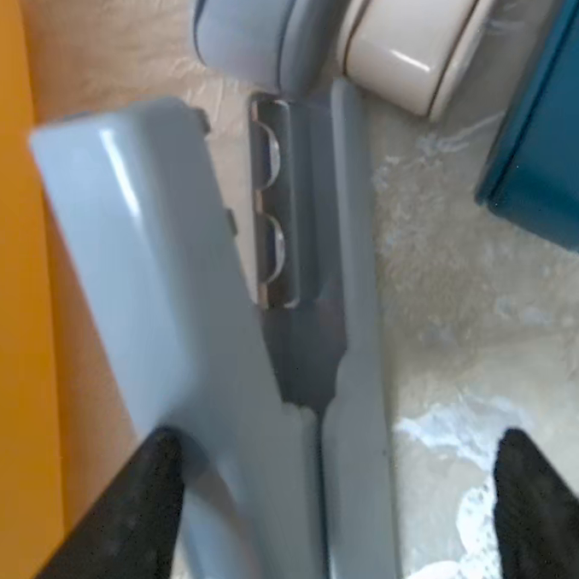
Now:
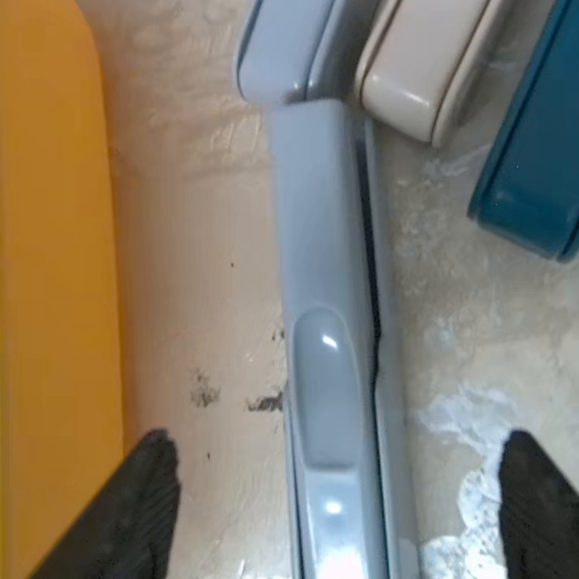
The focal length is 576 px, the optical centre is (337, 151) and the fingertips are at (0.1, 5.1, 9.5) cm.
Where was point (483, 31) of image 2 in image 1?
out of view
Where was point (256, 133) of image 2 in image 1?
[218, 102]
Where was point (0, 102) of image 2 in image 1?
out of view
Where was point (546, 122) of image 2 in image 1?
[575, 91]
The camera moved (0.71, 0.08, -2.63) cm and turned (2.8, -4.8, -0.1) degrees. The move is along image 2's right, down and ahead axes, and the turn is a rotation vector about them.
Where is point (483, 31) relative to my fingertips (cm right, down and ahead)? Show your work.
Same point in image 1: out of view, so can't triangulate
Depth by eye: about 14.2 cm
Right of the camera: about 3.6 cm
Down from the camera: about -2.8 cm
From the fingertips = (right, down, depth) - fingertips = (3.6, -2.8, 14.2) - (0.1, 5.1, 9.5) = (3.5, -7.9, 4.7) cm
Would closing now pinch that exact spot? no
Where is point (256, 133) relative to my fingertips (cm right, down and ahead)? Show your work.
Same point in image 1: (218, 102)
Lens distortion: small
Without the rotation = (218, 102) rotated by (-2.8, 4.8, 0.1) degrees = (268, 131)
Parallax in x = 268 - 256 = 12 px
Pixels from centre = 268 - 337 = -69 px
Depth = (focal length * move right - pixels from centre * move ahead) / parallax = (576 * 0.71 - (-69) * (-2.63)) / 12 = (408.96 - 181.47) / 12 = 227.49 / 12 = 19.0 cm
Right of the camera = (x - centre x) * depth / focal length = (256 - 337) * 19.0 / 576 = -2.7 cm
Down from the camera = (y - centre y) * depth / focal length = (133 - 151) * 19.0 / 576 = -0.6 cm
From the fingertips = (right, down, depth) - fingertips = (-2.7, -0.6, 19.0) - (0.1, 5.1, 9.5) = (-2.8, -5.7, 9.5) cm
Would closing now pinch that exact spot? no
